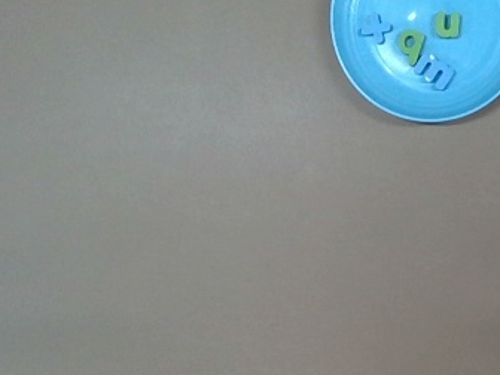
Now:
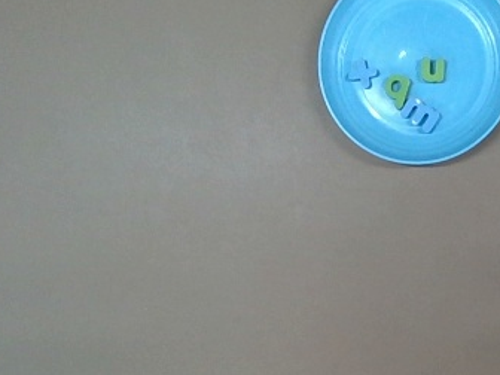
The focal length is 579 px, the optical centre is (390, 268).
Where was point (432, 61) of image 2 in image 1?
[447, 16]
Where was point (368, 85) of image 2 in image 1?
[381, 40]
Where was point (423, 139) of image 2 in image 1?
[436, 96]
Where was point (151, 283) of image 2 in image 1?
[161, 242]
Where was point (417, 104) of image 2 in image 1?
[431, 61]
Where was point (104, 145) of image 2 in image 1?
[113, 101]
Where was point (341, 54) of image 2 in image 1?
[354, 8]
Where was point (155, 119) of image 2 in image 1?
[164, 75]
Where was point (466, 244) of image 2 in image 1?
[478, 204]
